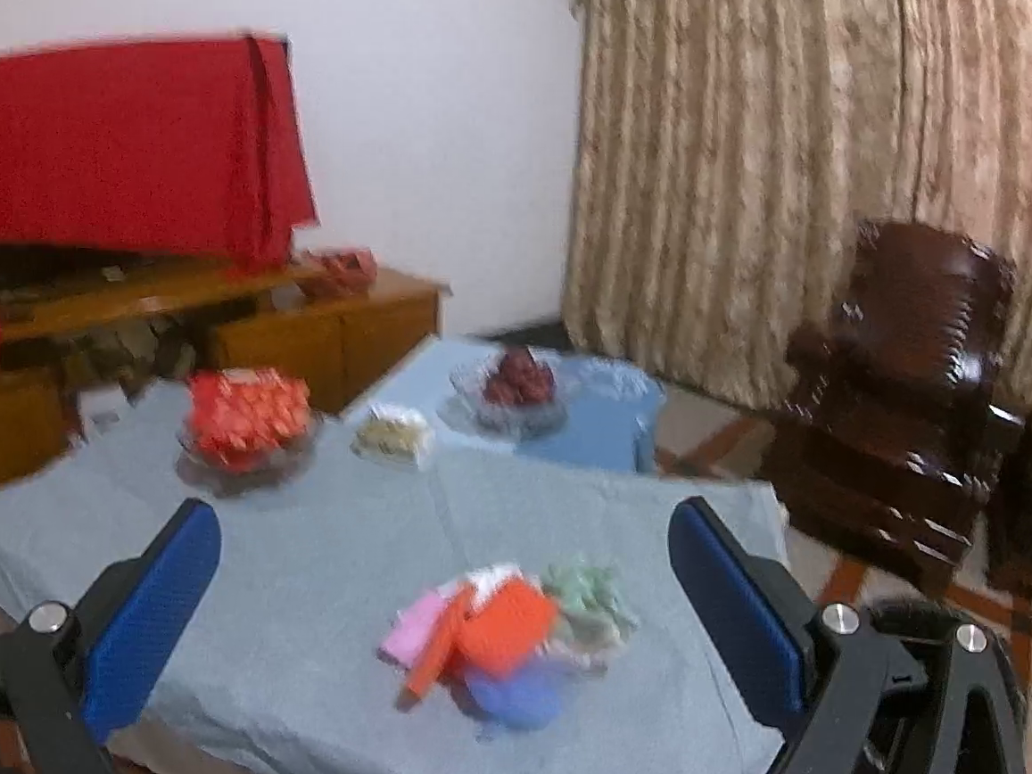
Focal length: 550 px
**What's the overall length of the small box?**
About 5.5 inches

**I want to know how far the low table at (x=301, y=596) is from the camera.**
About 25.6 inches

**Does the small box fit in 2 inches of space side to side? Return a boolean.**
False

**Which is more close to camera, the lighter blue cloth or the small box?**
The small box

